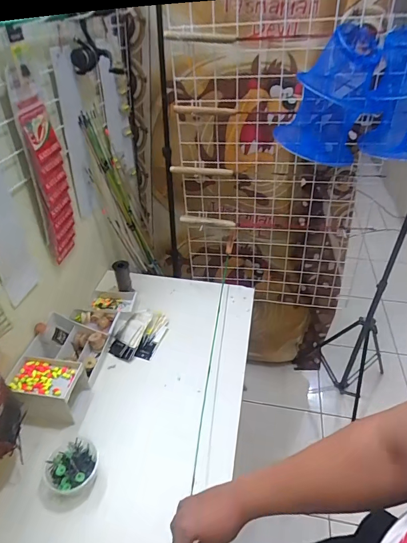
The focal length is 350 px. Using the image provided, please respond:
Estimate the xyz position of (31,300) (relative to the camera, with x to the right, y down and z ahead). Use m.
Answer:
(-0.393, 0.067, 0.811)

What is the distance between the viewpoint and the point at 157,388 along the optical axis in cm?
84.9

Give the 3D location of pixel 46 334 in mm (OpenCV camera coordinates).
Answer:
(-372, 149, 840)

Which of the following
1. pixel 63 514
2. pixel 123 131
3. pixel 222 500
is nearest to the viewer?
pixel 222 500

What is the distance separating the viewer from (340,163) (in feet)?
3.316

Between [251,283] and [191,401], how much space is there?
613 mm

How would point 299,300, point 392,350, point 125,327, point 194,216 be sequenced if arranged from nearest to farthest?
point 125,327, point 194,216, point 299,300, point 392,350

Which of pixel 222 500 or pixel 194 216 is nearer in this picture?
pixel 222 500

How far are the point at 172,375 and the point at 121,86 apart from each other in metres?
0.813

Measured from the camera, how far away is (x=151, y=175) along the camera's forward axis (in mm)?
1304

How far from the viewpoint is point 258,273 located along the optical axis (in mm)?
1351

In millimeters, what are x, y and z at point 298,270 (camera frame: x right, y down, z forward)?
(347, -3, 1292)

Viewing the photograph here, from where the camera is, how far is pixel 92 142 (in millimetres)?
951

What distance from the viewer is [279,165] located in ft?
3.498

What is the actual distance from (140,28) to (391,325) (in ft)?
5.465

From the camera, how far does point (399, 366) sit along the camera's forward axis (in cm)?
177.3

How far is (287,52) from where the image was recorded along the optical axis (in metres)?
0.874

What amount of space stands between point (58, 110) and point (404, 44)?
0.804m

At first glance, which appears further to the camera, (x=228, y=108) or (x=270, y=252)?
(x=270, y=252)

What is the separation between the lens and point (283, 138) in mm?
990

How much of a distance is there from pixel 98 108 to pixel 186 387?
2.517ft

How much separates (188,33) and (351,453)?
3.133 ft

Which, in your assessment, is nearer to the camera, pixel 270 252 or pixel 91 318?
pixel 91 318
